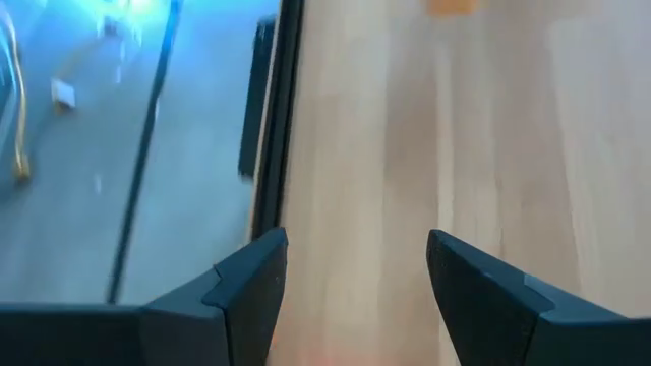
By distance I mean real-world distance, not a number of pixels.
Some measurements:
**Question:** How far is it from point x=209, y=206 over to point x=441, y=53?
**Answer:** Approximately 1.230 m

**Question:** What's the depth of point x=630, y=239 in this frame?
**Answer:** Approximately 0.219 m

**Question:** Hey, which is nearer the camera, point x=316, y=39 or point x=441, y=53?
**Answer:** Point x=441, y=53

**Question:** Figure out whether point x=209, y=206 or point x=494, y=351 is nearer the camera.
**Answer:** Point x=494, y=351

